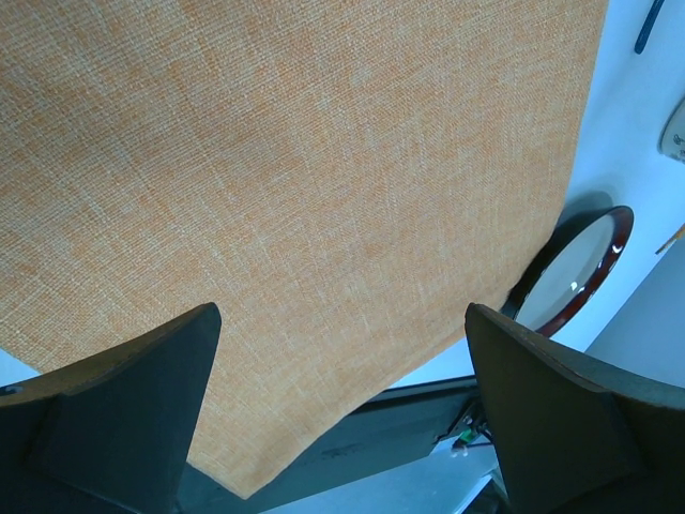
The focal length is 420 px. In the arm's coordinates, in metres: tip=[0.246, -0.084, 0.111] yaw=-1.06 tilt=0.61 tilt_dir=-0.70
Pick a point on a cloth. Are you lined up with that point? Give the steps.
Cloth: pixel (340, 171)
Going straight down, the gripper lands at: (240, 200)
Error right in the picture ≈ 0.058 m
Error up in the picture ≈ -0.001 m
Picture right, in the arm's axes = (cos(yaw), sin(yaw)) = (cos(-1.06), sin(-1.06)) = (0.489, -0.872)
Picture up, in the arm's axes = (-sin(yaw), cos(yaw)) = (0.872, 0.489)
Move = error right × picture right + error up × picture up = 0.058 × (0.489, -0.872) + (-0.001) × (0.872, 0.489) = (0.027, -0.051) m
Target = tip + move = (0.246, -0.084) + (0.027, -0.051) = (0.273, -0.135) m
Length of the move = √(0.027² + (-0.051)²) = 0.058 m
Lined up (within 0.02 m)? 0.058 ≥ 0.02, so no
